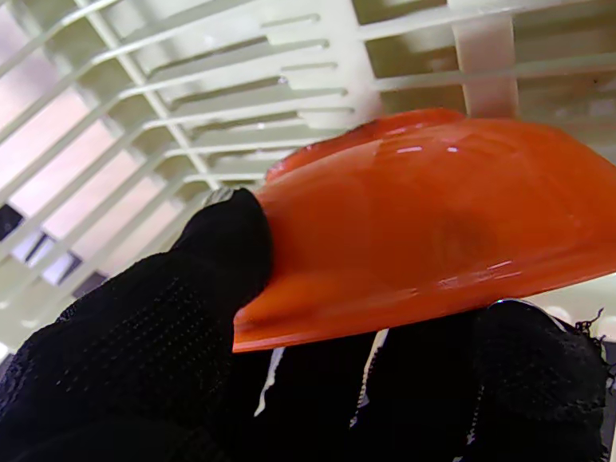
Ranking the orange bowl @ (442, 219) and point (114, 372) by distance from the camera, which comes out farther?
The orange bowl @ (442, 219)

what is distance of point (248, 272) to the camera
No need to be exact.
Approximately 95 mm

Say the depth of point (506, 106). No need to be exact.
Approximately 154 mm

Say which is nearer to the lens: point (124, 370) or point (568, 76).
Point (124, 370)

